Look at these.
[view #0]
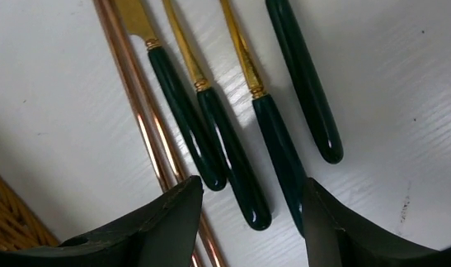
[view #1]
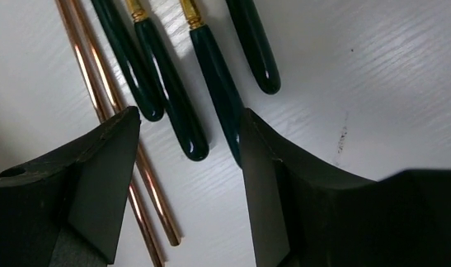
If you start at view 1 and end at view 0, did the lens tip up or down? up
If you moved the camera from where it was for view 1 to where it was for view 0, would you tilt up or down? up
